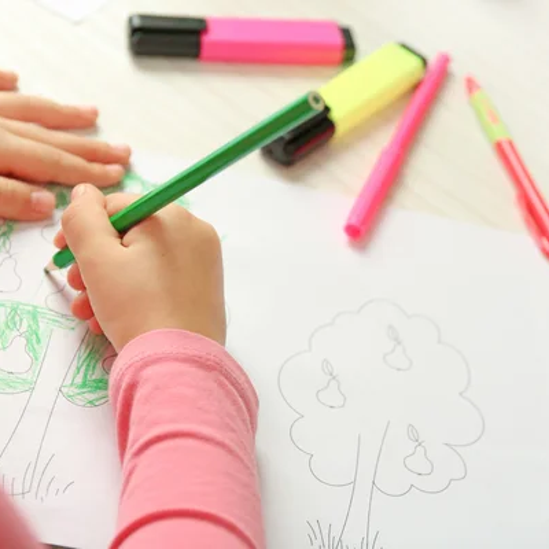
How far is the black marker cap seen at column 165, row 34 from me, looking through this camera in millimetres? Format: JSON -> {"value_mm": 691}
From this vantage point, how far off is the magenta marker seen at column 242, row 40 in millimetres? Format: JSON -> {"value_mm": 702}
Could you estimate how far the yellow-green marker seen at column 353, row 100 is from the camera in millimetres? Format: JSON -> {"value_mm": 694}
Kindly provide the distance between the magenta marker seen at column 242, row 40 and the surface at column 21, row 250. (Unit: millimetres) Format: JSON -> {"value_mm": 165}
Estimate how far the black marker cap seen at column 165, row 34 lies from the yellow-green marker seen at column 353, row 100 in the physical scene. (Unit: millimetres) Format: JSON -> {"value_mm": 99}
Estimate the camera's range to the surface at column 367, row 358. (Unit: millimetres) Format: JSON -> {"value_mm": 621}
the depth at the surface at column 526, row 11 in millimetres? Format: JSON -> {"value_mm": 775}
